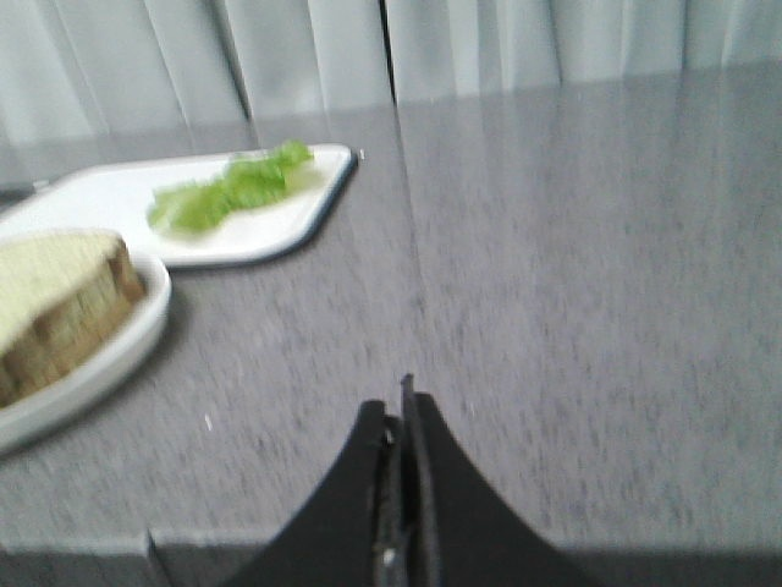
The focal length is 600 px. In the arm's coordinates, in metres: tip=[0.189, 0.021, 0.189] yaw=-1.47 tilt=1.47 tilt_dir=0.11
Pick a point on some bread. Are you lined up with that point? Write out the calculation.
Bread: pixel (71, 287)
Spot straight below the gripper: below the picture
Offset right in the picture: about -0.173 m
Offset up in the picture: about 0.185 m
Picture right, in the arm's axes = (cos(yaw), sin(yaw)) = (cos(-1.47), sin(-1.47)) = (0.101, -0.995)
Picture up, in the arm's axes = (-sin(yaw), cos(yaw)) = (0.995, 0.101)
Move = offset right * picture right + offset up * picture up = -0.173 * (0.101, -0.995) + 0.185 * (0.995, 0.101) = (0.167, 0.191) m
Target = tip + move = (0.189, 0.021) + (0.167, 0.191) = (0.356, 0.212) m
Length of the move = sqrt(0.167^2 + 0.191^2) = 0.254 m
Lined up (within 0.02 m)? 0.254 >= 0.02, so no
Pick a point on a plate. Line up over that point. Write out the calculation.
Plate: pixel (58, 402)
Spot straight below the gripper: below the picture
Offset right in the picture: about -0.163 m
Offset up in the picture: about 0.127 m
Picture right, in the arm's axes = (cos(yaw), sin(yaw)) = (cos(-1.47), sin(-1.47)) = (0.101, -0.995)
Picture up, in the arm's axes = (-sin(yaw), cos(yaw)) = (0.995, 0.101)
Move = offset right * picture right + offset up * picture up = -0.163 * (0.101, -0.995) + 0.127 * (0.995, 0.101) = (0.110, 0.175) m
Target = tip + move = (0.189, 0.021) + (0.110, 0.175) = (0.299, 0.196) m
Length of the move = sqrt(0.110^2 + 0.175^2) = 0.207 m
Lined up to begin with (within 0.02 m)? 0.207 >= 0.02, so no
